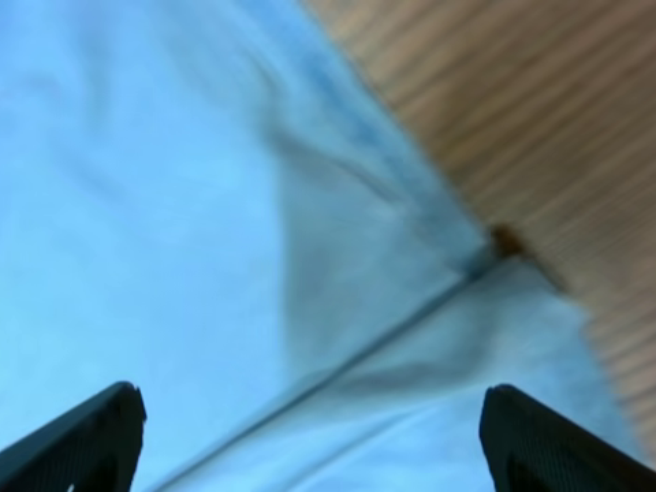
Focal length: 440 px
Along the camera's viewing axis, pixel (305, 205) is 17.6 cm out.
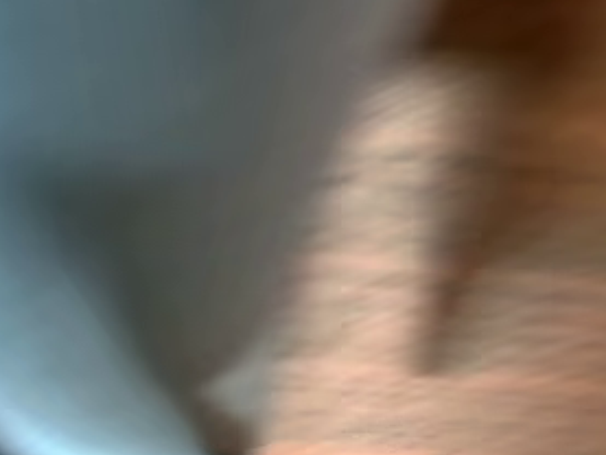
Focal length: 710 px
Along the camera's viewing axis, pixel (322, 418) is 11.3 cm out.
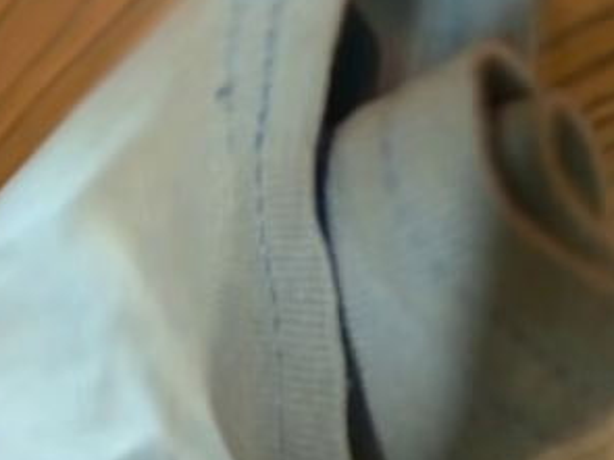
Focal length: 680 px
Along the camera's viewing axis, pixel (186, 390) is 19.1 cm out.
